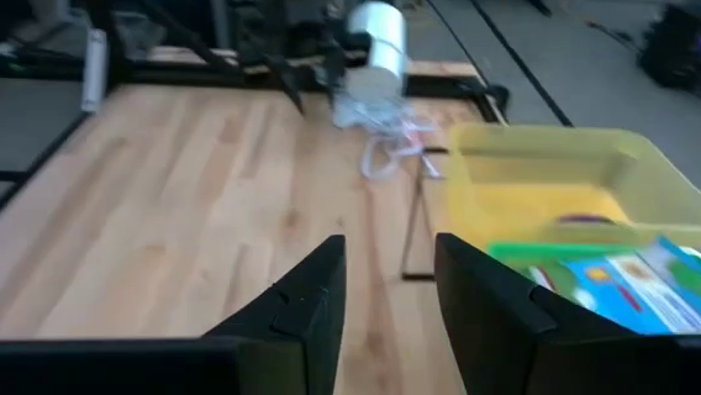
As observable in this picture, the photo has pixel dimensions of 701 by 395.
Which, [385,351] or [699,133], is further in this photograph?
[699,133]

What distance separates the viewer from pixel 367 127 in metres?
0.71

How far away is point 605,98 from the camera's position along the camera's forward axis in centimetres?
280.0

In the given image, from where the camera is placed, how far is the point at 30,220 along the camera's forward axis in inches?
20.80

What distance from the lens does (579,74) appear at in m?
3.06

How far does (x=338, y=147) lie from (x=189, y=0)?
1.47 m

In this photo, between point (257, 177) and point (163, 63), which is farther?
point (163, 63)

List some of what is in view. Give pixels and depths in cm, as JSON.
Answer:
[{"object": "crayon box", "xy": [622, 288], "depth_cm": 24.1}]

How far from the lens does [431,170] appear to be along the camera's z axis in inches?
25.64

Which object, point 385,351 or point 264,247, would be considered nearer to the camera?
point 385,351

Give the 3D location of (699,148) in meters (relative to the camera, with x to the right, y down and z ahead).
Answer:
(2.121, -0.296, 2.378)

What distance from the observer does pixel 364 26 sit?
67.7 cm

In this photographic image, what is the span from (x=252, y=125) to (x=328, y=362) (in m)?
0.69

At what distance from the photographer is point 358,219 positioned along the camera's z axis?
56.8 cm

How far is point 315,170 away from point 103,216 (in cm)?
29.8

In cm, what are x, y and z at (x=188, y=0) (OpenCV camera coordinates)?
(-70.5, -85.6, 174.5)

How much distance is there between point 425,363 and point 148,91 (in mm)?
712

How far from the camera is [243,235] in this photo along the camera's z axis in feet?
1.75
